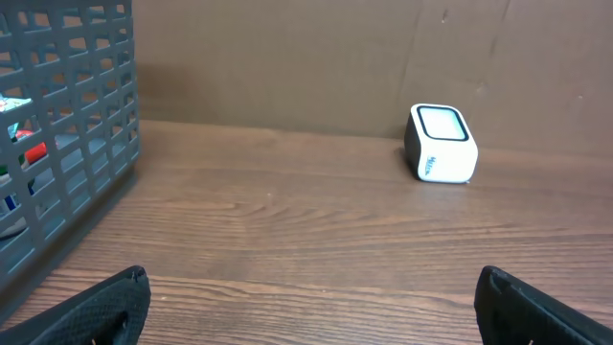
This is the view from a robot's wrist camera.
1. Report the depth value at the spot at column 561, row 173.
21.5 in
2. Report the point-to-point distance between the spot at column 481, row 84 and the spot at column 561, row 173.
8.3 in
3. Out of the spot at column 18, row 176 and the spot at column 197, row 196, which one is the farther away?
the spot at column 197, row 196
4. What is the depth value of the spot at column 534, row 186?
19.8 in
